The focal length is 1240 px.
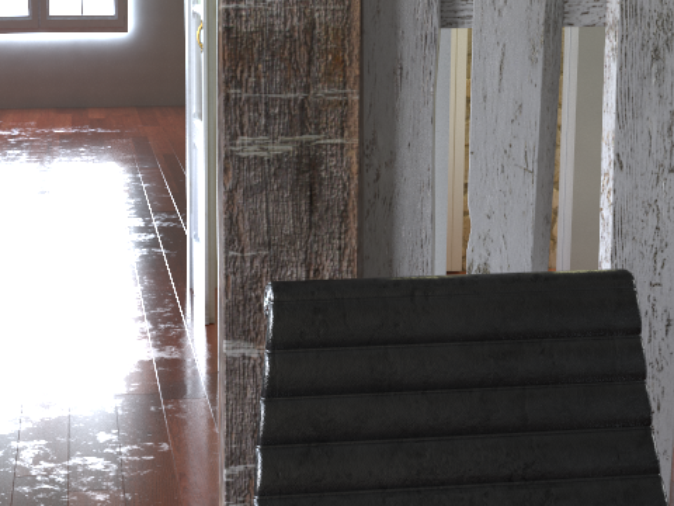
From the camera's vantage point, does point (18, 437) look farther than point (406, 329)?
Yes

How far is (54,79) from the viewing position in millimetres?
11013

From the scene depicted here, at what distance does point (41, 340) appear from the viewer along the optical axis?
4.46m

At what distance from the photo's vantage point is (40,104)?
435 inches

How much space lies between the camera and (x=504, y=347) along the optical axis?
1404 millimetres

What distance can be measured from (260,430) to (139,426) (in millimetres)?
2410

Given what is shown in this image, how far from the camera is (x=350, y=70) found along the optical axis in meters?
1.60

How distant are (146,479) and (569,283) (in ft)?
7.02

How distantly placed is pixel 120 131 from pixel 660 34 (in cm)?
822

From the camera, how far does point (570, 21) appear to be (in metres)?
1.71

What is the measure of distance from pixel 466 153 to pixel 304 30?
3880mm

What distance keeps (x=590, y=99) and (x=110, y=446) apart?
194cm

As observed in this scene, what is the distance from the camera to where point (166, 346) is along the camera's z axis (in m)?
4.43

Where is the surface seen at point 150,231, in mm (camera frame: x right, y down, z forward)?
(-934, -108, 6210)

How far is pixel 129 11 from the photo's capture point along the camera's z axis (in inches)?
433

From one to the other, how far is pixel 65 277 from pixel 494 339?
413 cm

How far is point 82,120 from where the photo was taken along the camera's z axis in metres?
10.2

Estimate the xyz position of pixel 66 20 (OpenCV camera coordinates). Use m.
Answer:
(-2.40, -2.06, 10.79)

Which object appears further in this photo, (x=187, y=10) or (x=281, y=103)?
(x=187, y=10)

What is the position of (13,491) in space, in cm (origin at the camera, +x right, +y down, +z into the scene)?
(-84, 62, 324)

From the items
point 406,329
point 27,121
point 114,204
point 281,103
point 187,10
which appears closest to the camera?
point 406,329

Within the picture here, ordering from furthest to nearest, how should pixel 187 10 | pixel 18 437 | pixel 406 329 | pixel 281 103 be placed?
pixel 187 10 > pixel 18 437 > pixel 281 103 > pixel 406 329
